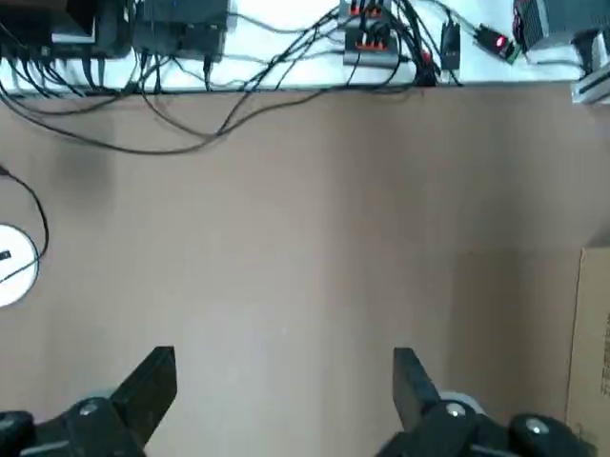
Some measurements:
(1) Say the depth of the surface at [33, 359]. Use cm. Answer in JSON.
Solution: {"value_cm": 61.8}
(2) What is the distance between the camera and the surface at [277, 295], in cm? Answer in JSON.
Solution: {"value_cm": 63.0}
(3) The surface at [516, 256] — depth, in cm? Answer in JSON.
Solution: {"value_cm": 63.9}
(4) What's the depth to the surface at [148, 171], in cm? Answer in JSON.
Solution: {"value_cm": 64.1}
